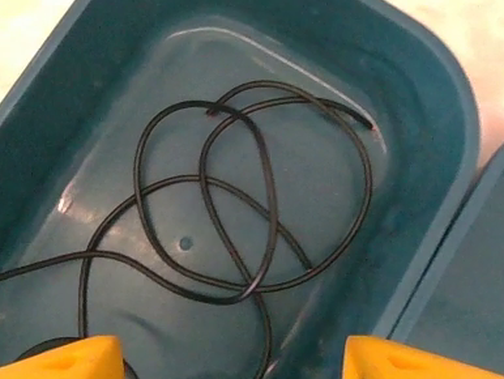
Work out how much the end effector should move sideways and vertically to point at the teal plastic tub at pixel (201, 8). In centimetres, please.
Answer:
Translate 1.4 cm left and 3.3 cm up.
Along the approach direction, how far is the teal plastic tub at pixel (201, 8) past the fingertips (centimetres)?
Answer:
About 19.2 cm.
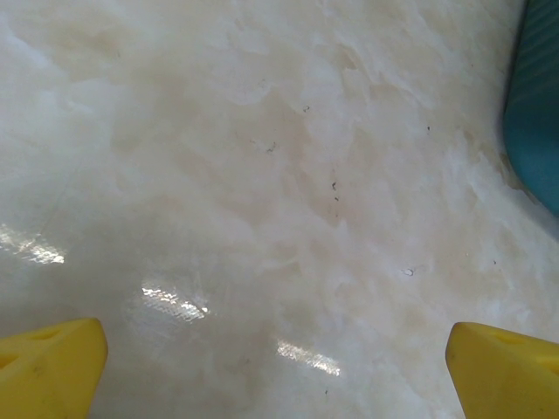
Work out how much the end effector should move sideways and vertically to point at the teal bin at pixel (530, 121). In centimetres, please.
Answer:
Translate 15.1 cm right and 3.2 cm up.
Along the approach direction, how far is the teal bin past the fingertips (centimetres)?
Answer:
About 13.7 cm.
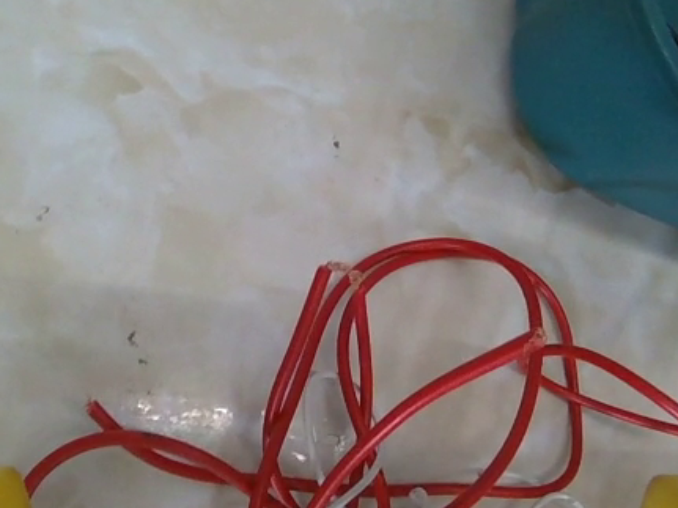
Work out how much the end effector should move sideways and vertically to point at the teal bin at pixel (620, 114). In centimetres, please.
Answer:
Translate 7.7 cm right and 3.9 cm up.
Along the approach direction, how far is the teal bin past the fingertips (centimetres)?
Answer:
About 10.0 cm.
